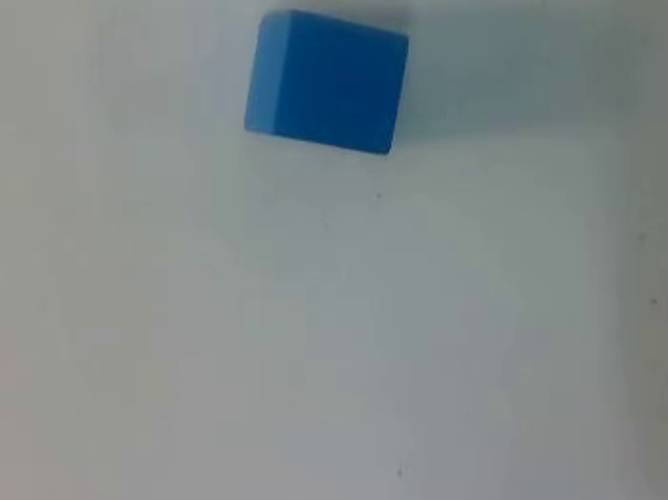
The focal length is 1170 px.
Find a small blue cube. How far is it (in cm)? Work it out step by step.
Pixel: (325, 81)
Opposite edges: (252, 66), (400, 93)
Size in the image = sqrt((400 - 252)^2 + (93 - 66)^2) = 150 px
Physical size ≈ 3.6 cm
Distance from the camera = focal length * physical size / size in the image = 1170 * 3.6 / 150 = 28.1 cm
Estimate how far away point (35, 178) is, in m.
0.272
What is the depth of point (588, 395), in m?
0.329
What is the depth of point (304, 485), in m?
0.300
